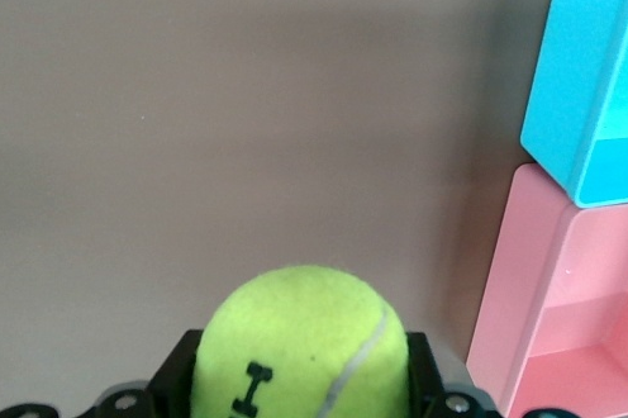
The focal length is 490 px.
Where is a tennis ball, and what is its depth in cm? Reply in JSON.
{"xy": [300, 384], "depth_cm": 11.6}
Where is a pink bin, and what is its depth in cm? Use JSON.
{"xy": [604, 300], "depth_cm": 64.0}
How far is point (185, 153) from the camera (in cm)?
38.9
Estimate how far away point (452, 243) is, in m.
0.518
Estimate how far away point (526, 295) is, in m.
0.485
